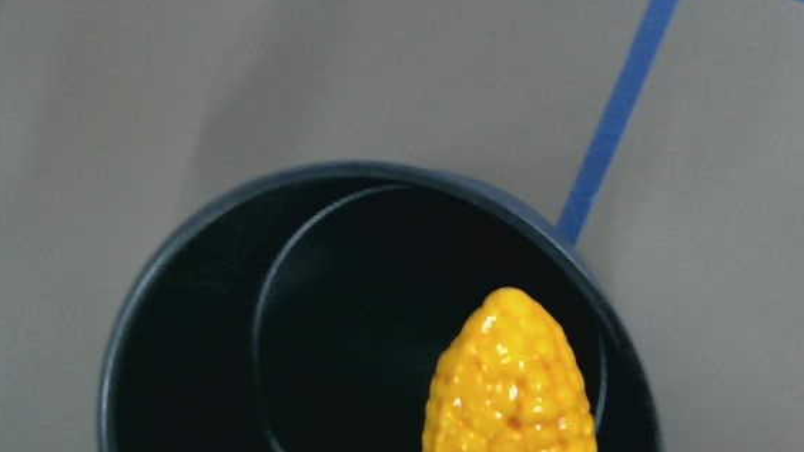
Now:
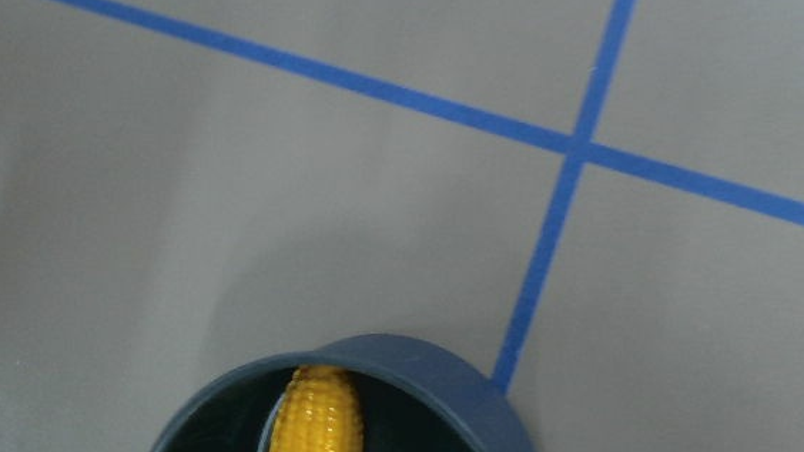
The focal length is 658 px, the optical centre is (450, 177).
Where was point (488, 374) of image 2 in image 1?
[554, 223]
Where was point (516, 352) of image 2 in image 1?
[588, 199]
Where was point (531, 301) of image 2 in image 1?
[611, 137]
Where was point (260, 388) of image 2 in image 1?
[267, 230]
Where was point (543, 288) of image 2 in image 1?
[628, 122]
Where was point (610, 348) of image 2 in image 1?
[706, 196]
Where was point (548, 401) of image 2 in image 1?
[623, 257]
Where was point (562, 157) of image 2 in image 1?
out of view
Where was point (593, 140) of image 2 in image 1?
out of view
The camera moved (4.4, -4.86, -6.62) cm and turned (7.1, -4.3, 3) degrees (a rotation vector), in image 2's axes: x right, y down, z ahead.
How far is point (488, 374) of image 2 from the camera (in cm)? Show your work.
Same point in image 1: (554, 223)
Lens distortion: small
Without the rotation = (554, 223) rotated by (-7.1, 4.3, -3) degrees = (612, 300)
Disparity in x = 612 − 488 = 124 px
Pixels from centre = 612 − 450 = 162 px
Depth = (focal length × move right − pixels from centre × move ahead) ÷ disparity = (658 × 4.4 − 162 × (-6.62)) ÷ 124 = (2895.2 − (-1072.44)) ÷ 124 = 3967.64 ÷ 124 = 32.0 cm
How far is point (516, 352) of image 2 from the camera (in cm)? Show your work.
Same point in image 1: (588, 199)
Lens distortion: small
Without the rotation = (588, 199) rotated by (-7.1, 4.3, -3) degrees = (646, 274)
Disparity in x = 646 − 516 = 130 px
Pixels from centre = 646 − 450 = 196 px
Depth = (focal length × move right − pixels from centre × move ahead) ÷ disparity = (658 × 4.4 − 196 × (-6.62)) ÷ 130 = (2895.2 − (-1297.52)) ÷ 130 = 4192.72 ÷ 130 = 32.3 cm
